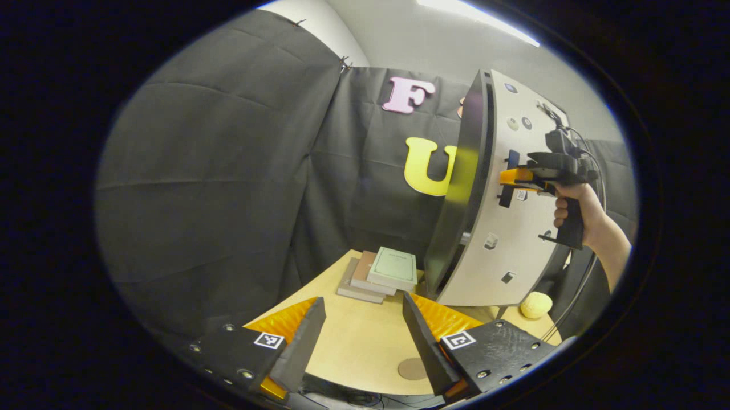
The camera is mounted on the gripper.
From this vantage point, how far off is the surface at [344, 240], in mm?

845 millimeters

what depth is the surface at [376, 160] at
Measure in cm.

76.9 centimeters

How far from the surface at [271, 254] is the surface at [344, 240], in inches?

19.2 inches

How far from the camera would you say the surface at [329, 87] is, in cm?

77.8 centimeters

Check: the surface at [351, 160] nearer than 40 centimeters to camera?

No

